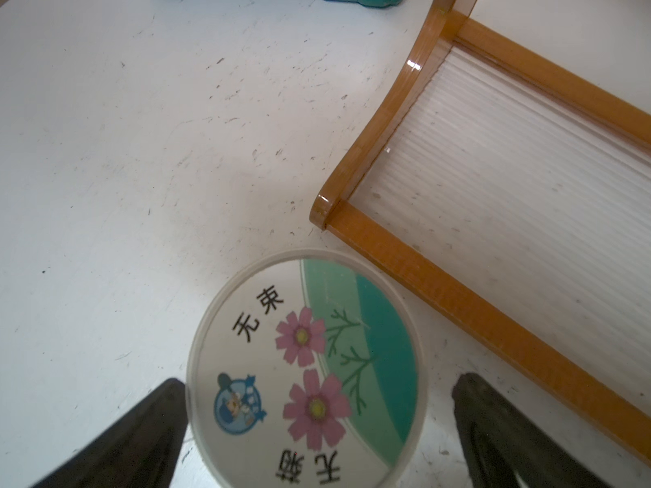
**Quick one: depth of the table at pixel (x=89, y=168)? Tell me briefly.**
Roughly 0.199 metres.

**Quick one: depth of the point at (x=494, y=370)? Tell me briefly.**
Roughly 0.174 metres.

**Quick one: depth of the shelf at pixel (x=427, y=291)? Tell me briefly.**
Roughly 0.167 metres.

**Quick one: depth of the point at (x=615, y=369)? Tell me briefly.**
Roughly 0.175 metres.

**Quick one: depth of the point at (x=175, y=430)? Tell me briefly.**
Roughly 0.091 metres.

